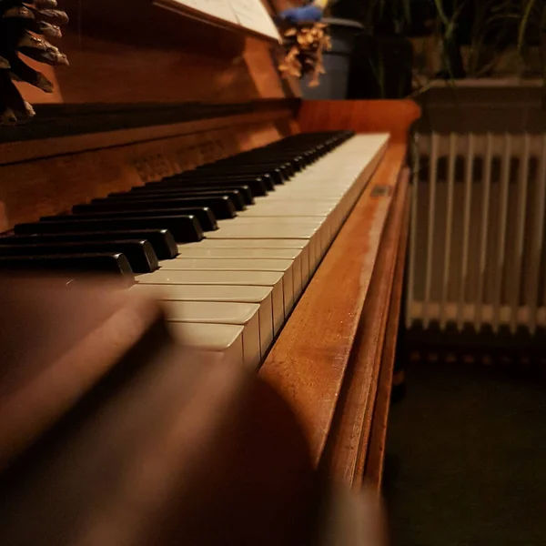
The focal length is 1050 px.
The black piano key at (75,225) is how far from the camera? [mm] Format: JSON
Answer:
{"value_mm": 454}
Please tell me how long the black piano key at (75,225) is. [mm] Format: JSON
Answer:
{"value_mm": 81}
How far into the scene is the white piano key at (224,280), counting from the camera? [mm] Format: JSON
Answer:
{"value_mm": 410}
